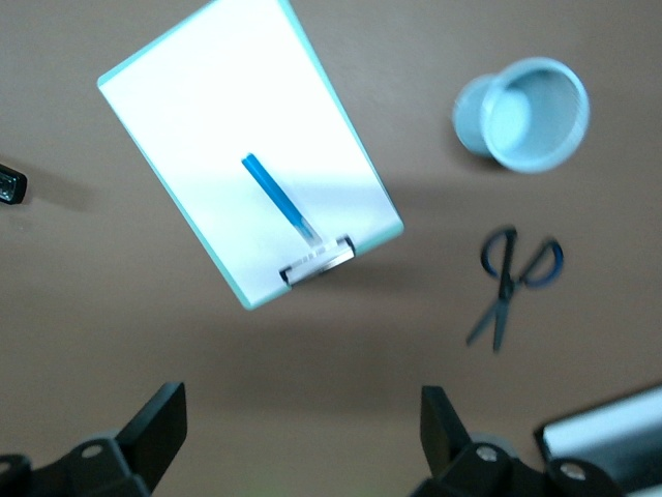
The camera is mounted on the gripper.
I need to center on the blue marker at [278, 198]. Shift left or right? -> left
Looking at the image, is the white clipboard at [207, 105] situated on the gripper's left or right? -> left
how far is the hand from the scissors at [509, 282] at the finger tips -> approx. 39.5 cm
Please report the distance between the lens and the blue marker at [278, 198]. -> approx. 45.0 cm
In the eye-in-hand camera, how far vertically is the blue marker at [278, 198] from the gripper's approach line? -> up: 8.4 cm
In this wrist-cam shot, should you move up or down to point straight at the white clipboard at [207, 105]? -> up
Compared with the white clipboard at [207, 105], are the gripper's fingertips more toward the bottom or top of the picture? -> bottom
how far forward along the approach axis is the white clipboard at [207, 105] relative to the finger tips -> approx. 29.7 cm
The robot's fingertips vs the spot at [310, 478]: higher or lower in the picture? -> higher
